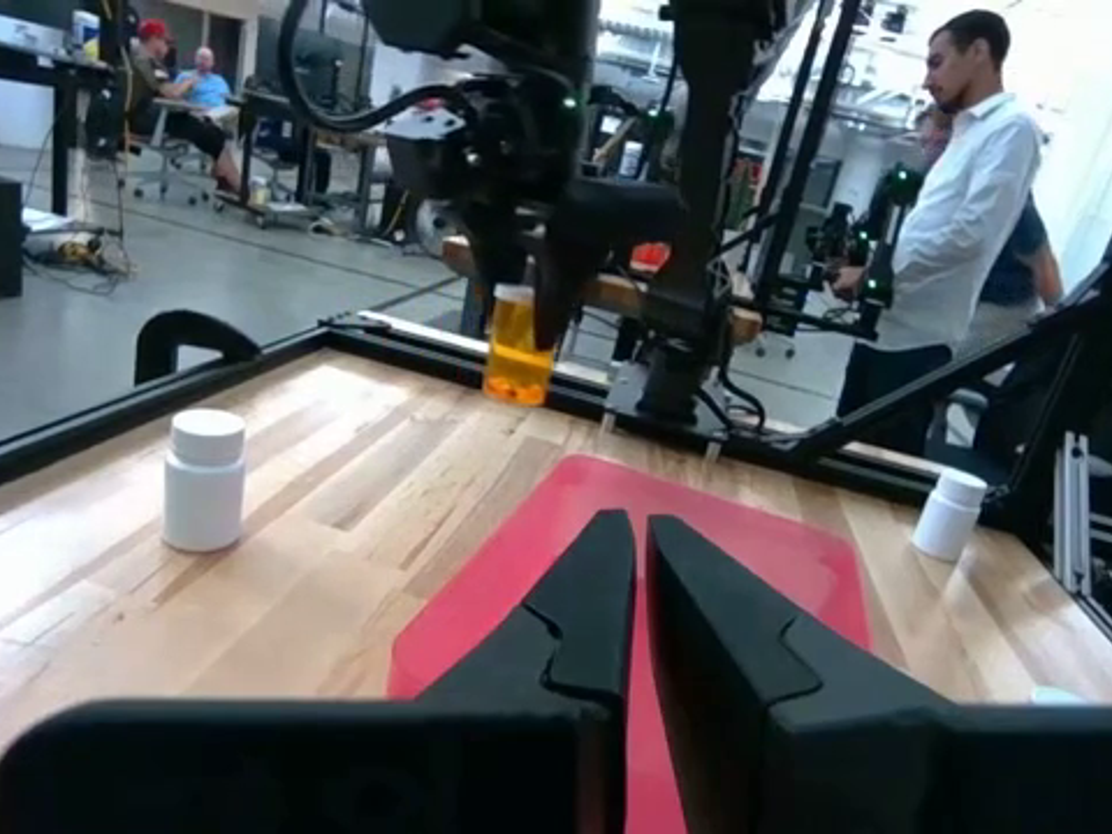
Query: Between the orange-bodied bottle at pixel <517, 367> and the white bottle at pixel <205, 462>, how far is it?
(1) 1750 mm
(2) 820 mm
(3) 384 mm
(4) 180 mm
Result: 4
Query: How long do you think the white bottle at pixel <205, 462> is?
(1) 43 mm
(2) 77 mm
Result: 2
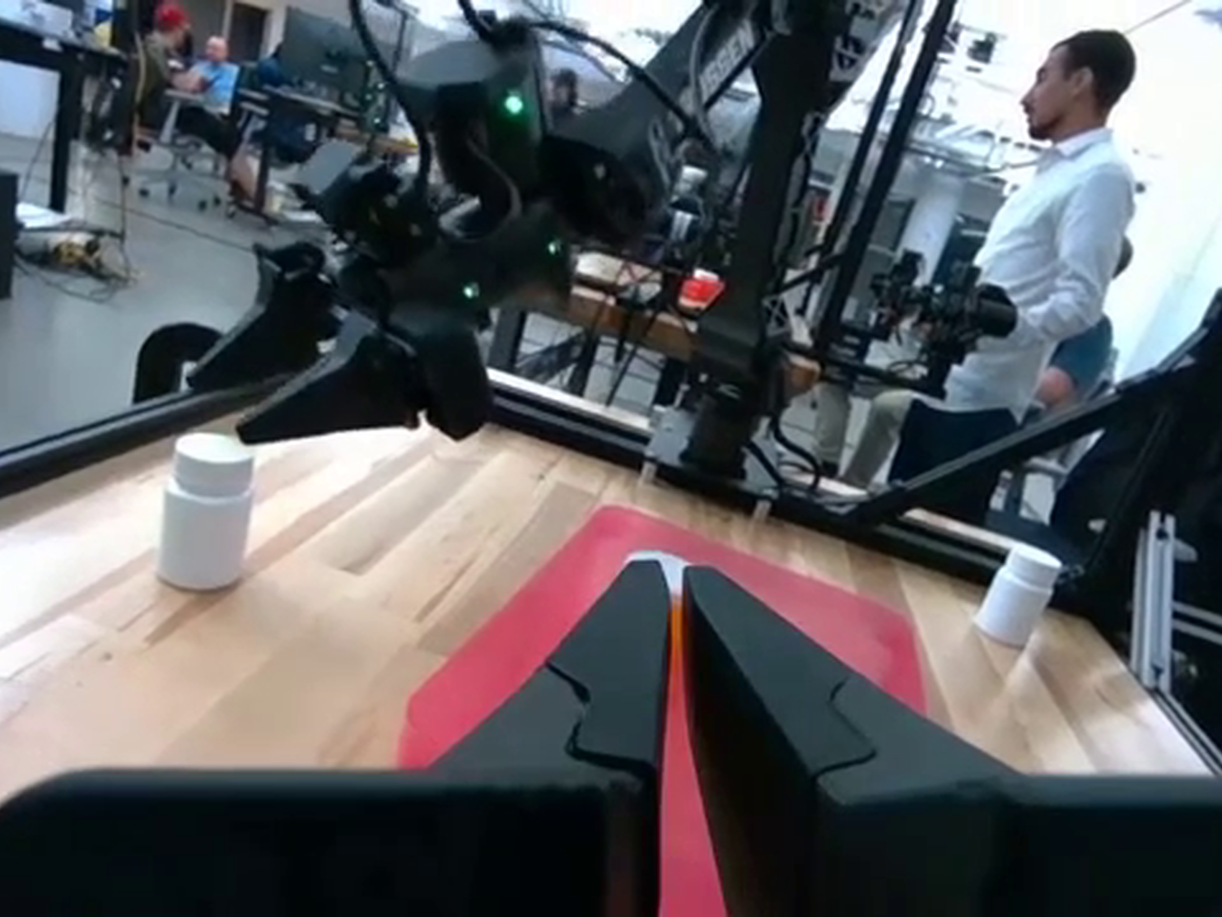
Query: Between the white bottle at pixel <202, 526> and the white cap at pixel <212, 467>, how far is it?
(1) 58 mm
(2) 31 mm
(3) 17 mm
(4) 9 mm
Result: 2
